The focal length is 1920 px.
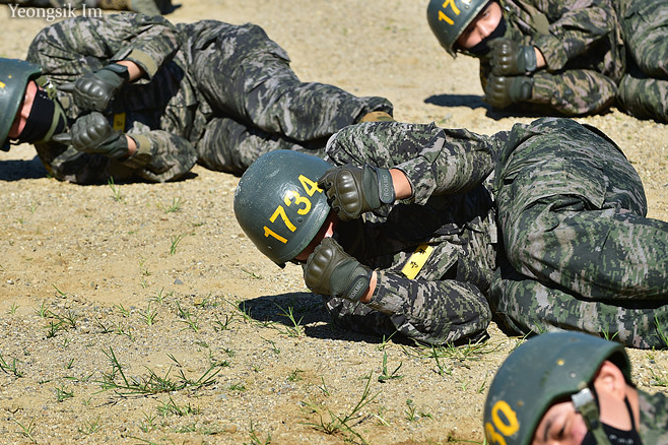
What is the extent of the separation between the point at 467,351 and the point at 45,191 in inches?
231

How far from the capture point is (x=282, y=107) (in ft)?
40.5

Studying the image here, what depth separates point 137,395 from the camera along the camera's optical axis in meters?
7.98

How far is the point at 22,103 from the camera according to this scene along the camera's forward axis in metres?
12.7

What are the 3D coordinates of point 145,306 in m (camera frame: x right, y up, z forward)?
(-0.96, -0.43, 9.83)

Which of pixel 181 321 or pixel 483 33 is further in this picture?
pixel 483 33

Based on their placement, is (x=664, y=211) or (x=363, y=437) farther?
(x=664, y=211)

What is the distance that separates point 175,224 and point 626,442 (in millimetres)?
7178

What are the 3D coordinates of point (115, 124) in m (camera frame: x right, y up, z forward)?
(-1.52, 0.68, 13.38)

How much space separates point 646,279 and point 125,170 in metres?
6.55

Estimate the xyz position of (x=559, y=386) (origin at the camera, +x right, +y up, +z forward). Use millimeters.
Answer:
(610, -443, 5189)

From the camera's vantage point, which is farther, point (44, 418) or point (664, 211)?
point (664, 211)

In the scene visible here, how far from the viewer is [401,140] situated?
8.88 metres

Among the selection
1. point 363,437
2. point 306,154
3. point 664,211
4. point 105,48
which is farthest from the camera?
point 105,48

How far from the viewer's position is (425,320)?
27.5 ft

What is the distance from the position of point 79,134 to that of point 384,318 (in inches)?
166

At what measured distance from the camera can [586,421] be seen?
17.1 ft

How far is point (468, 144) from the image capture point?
28.2 feet

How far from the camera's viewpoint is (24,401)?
8013 mm

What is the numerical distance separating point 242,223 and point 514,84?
6256 mm

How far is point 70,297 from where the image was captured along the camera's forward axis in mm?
10250

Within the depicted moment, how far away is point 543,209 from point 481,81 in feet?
23.8

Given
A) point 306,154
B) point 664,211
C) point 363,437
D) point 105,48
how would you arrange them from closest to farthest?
point 363,437 < point 306,154 < point 664,211 < point 105,48
